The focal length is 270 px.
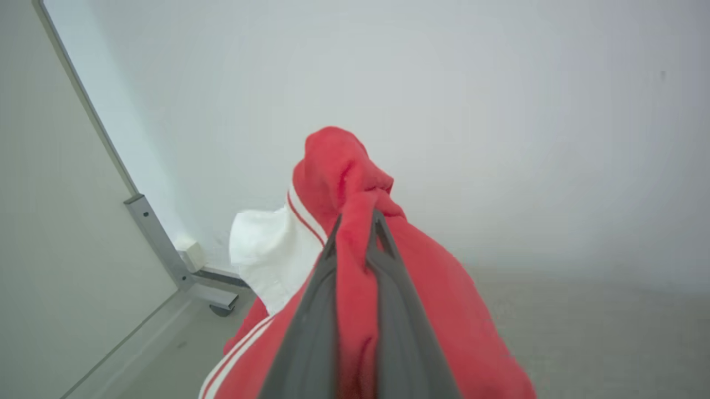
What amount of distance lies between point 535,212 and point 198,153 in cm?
75.0

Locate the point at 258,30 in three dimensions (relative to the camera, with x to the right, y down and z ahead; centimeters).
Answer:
(-17.4, -32.4, 47.0)

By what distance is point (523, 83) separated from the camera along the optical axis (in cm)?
37.8

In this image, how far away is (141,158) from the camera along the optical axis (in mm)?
702

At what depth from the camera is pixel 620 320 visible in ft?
0.928

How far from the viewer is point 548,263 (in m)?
0.494

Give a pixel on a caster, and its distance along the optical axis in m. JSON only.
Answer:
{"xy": [221, 311], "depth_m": 0.776}

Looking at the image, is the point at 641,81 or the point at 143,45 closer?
the point at 641,81

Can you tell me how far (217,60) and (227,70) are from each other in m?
0.028

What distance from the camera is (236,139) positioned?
0.605 m

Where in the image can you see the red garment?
(344, 172)

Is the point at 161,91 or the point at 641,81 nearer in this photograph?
the point at 641,81

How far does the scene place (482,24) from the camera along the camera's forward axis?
36.1cm

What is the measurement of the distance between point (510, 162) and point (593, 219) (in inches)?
6.58

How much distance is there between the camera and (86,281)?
1.872ft

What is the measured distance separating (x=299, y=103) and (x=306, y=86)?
0.119 feet

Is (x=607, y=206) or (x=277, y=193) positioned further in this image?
(x=277, y=193)

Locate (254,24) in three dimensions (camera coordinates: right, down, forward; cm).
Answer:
(-18.0, -33.5, 46.8)

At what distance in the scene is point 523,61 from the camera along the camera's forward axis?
36.4cm
